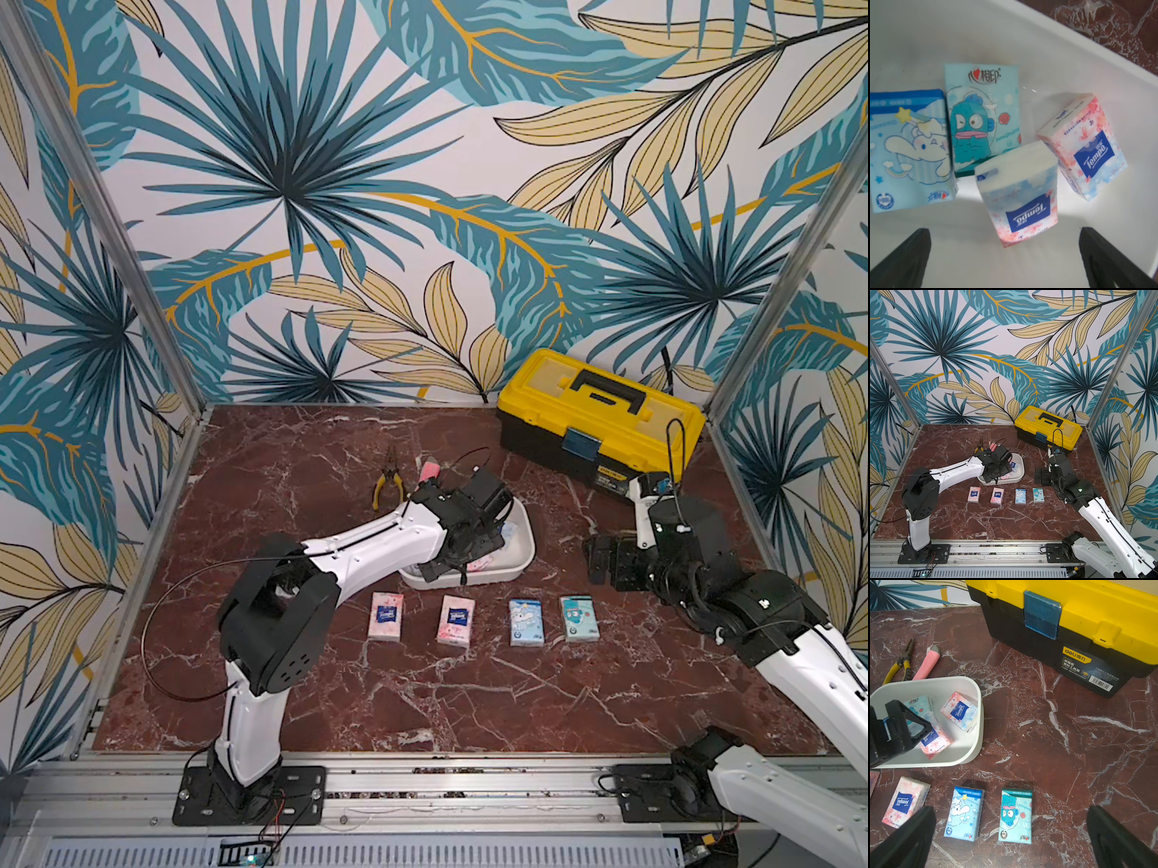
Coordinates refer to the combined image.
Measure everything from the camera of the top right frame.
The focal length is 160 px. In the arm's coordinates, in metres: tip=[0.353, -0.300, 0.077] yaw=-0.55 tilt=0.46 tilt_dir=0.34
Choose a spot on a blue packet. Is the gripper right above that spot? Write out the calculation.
Blue packet: at (904, 150)
Where the gripper would land: (998, 220)
Gap right in the picture ≈ -0.057 m
Gap up in the picture ≈ 0.046 m
Picture right, in the arm's axes = (cos(yaw), sin(yaw)) = (cos(-0.55), sin(-0.55)) = (0.853, -0.523)
Picture up, in the arm's axes = (-sin(yaw), cos(yaw)) = (0.523, 0.853)
Move = gap right × picture right + gap up × picture up = -0.057 × (0.853, -0.523) + 0.046 × (0.523, 0.853) = (-0.025, 0.069) m
New position = tip + move = (0.353, -0.300) + (-0.025, 0.069) = (0.328, -0.231) m
Distance to move = √((-0.025)² + 0.069²) = 0.073 m
Lined up (within 0.02 m)? 0.073 ≥ 0.02, so no
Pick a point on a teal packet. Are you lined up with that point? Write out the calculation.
Teal packet: at (981, 114)
Where the gripper would land: (998, 220)
Gap right in the picture ≈ -0.008 m
Gap up in the picture ≈ 0.067 m
Picture right, in the arm's axes = (cos(yaw), sin(yaw)) = (cos(-0.55), sin(-0.55)) = (0.853, -0.523)
Picture up, in the arm's axes = (-sin(yaw), cos(yaw)) = (0.523, 0.853)
Move = gap right × picture right + gap up × picture up = -0.008 × (0.853, -0.523) + 0.067 × (0.523, 0.853) = (0.028, 0.061) m
New position = tip + move = (0.353, -0.300) + (0.028, 0.061) = (0.381, -0.239) m
Distance to move = √(0.028² + 0.061²) = 0.067 m
Lined up (within 0.02 m)? 0.067 ≥ 0.02, so no
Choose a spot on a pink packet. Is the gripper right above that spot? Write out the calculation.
Pink packet: at (1018, 195)
Where the gripper would land: (998, 220)
Gap right in the picture ≈ 0.010 m
Gap up in the picture ≈ 0.019 m
Picture right, in the arm's axes = (cos(yaw), sin(yaw)) = (cos(-0.55), sin(-0.55)) = (0.853, -0.523)
Picture up, in the arm's axes = (-sin(yaw), cos(yaw)) = (0.523, 0.853)
Move = gap right × picture right + gap up × picture up = 0.010 × (0.853, -0.523) + 0.019 × (0.523, 0.853) = (0.018, 0.011) m
New position = tip + move = (0.353, -0.300) + (0.018, 0.011) = (0.371, -0.289) m
Distance to move = √(0.018² + 0.011²) = 0.021 m
Lined up (within 0.02 m)? 0.021 ≥ 0.02, so no
